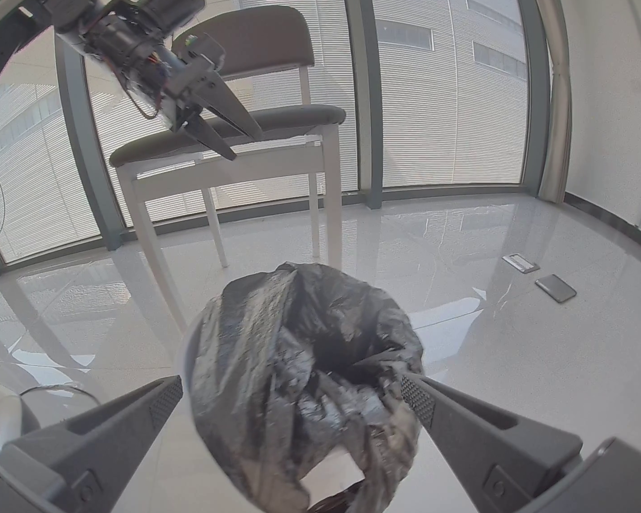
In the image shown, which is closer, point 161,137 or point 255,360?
point 255,360

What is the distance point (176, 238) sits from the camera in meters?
1.029

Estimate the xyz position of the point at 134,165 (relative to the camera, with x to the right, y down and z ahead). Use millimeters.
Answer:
(-282, -146, 275)

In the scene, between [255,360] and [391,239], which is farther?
[391,239]

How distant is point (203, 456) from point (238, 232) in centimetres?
92.2

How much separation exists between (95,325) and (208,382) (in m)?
0.733

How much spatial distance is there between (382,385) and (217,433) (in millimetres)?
122

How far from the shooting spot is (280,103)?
102.4 cm

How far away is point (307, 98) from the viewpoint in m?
0.585

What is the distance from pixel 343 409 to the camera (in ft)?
0.443

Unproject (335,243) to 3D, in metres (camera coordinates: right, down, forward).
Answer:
(0.025, -0.022, 0.395)

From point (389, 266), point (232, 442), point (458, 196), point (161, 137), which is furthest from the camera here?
point (458, 196)

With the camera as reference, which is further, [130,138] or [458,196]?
[458,196]

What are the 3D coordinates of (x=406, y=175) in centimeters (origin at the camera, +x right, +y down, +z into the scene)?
(52.8, -48.6, 134.7)

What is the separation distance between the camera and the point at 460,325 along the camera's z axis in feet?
1.658

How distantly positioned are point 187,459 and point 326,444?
332 millimetres

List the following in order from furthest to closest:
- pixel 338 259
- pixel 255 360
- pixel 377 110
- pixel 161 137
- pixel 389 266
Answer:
1. pixel 377 110
2. pixel 389 266
3. pixel 338 259
4. pixel 161 137
5. pixel 255 360

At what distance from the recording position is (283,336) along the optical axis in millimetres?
176

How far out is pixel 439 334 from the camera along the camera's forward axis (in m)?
0.487

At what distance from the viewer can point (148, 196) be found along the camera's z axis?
304 millimetres

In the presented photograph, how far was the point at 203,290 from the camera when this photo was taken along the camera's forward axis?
2.212 ft

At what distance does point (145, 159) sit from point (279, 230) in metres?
0.788

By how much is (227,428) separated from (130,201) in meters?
0.370
